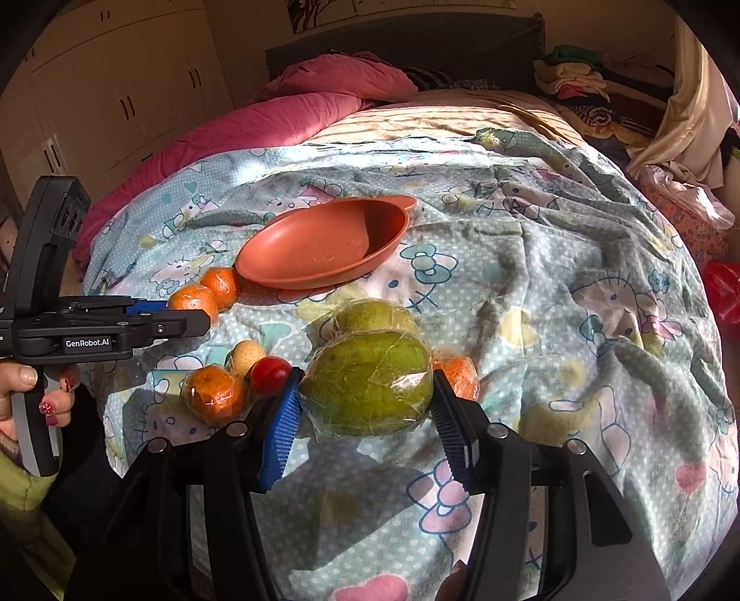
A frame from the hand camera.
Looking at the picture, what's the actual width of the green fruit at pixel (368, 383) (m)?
0.050 metres
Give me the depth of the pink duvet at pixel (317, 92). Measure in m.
0.735 metres
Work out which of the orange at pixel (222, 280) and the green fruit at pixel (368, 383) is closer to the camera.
The green fruit
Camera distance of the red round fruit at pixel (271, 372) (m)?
0.164 metres
